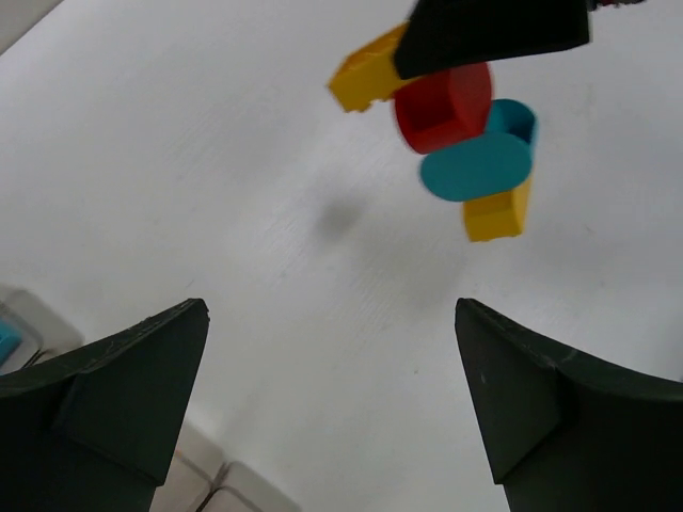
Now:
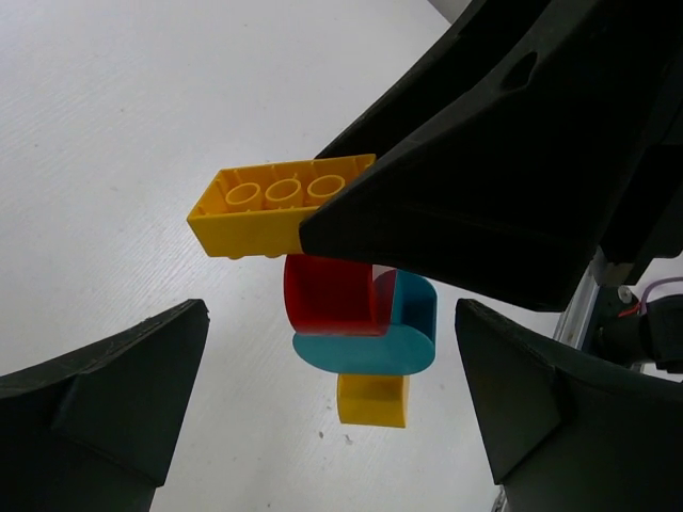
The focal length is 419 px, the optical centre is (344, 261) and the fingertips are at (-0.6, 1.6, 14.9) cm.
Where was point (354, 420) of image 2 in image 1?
[481, 237]
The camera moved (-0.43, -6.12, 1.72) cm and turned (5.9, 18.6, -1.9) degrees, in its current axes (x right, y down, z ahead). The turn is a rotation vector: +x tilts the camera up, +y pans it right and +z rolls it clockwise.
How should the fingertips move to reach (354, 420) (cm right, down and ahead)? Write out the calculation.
In image 1: (481, 237)
Lens distortion: small
Without the rotation = (481, 237) rotated by (-5.9, -18.6, 1.9) degrees = (340, 283)
Disparity in y = 283 - 420 = -137 px
Pixels from centre = 283 - 261 = 22 px
Depth = (focal length * move down - pixels from centre * move ahead) / disparity = (419 * (-6.12) - 22 * 1.72) / (-137) = (-2564.28 - 37.84) / (-137) = -2602.12 / (-137) = 19.0 cm
Right of the camera = (x - centre x) * depth / focal length = (354 - 344) * 19.0 / 419 = 0.5 cm
Down from the camera = (y - centre y) * depth / focal length = (420 - 261) * 19.0 / 419 = 7.2 cm
Offset = (right, down, depth) - fingertips = (0.5, 7.2, 19.0) - (-0.6, 1.6, 14.9) = (1.1, 5.6, 4.1) cm
Is that point where the fingertips would close? no
